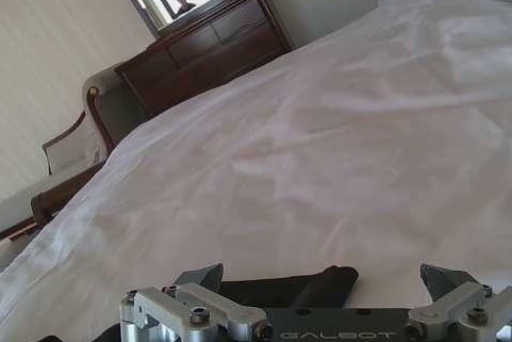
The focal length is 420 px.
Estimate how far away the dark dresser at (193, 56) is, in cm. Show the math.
Real size ≈ 114.5 cm
Edge pixels: (131, 88), (275, 16)
Size in the image = √((275 - 131)² + (88 - 16)²) = 161 px
Depth = focal length · real size / size in the image = 420 · 114.5 / 161 = 298.7 cm
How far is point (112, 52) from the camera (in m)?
3.33
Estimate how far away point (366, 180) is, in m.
0.44
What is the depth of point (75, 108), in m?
3.52
